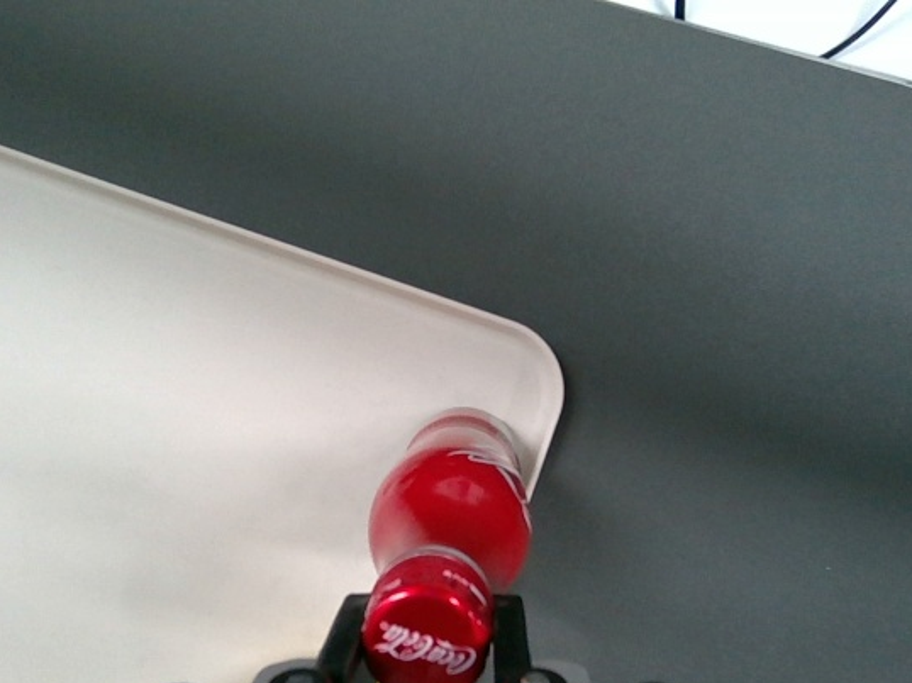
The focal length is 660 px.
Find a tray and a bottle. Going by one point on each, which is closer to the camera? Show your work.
Tray: pixel (170, 402), depth ≈ 32.6 cm
Bottle: pixel (448, 526), depth ≈ 18.5 cm
Comparison: 18.5 < 32.6
Closer to the camera: bottle
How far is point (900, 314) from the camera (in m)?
0.323
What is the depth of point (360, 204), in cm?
32.9
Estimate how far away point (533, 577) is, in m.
0.321
